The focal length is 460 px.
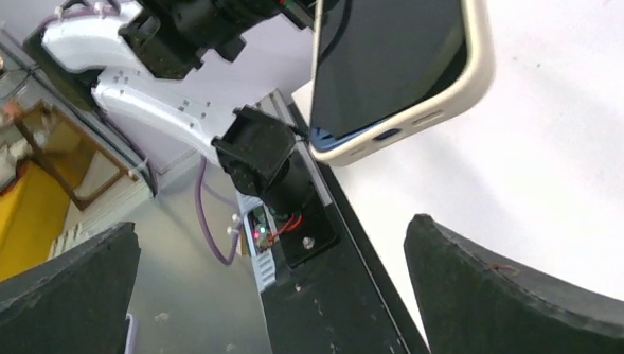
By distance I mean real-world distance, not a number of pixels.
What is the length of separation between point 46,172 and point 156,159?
2.445 meters

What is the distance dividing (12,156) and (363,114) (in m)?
3.217

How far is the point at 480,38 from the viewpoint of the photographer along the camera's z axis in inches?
5.54

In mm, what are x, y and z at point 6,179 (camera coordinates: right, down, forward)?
(-1897, 17, 2683)

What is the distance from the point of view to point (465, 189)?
1.599 feet

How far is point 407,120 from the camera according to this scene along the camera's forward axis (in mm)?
149

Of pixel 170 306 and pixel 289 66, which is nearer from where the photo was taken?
pixel 170 306

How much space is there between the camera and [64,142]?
10.187 ft

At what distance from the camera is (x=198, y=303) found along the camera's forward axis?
1.891ft

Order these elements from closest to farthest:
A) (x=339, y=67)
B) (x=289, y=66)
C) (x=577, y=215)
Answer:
(x=339, y=67) < (x=577, y=215) < (x=289, y=66)

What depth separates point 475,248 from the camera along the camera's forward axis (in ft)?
0.380

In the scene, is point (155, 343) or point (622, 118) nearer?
point (622, 118)

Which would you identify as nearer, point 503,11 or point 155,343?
point 155,343

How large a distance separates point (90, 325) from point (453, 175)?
17.79 inches

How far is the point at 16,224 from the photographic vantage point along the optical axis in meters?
2.453

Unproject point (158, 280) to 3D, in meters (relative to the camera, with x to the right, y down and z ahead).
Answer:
(-0.225, 0.151, 0.652)

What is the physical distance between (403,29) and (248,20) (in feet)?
0.587

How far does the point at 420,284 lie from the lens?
0.136 meters

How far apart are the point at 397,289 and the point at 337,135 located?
1.037 ft

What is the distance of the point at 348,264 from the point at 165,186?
45.6 centimetres

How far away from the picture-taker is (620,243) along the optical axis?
380mm

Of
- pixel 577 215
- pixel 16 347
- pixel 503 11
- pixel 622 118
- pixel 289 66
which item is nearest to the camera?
pixel 16 347

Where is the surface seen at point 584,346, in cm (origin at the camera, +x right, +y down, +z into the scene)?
(3.8, 2.4, 6.7)
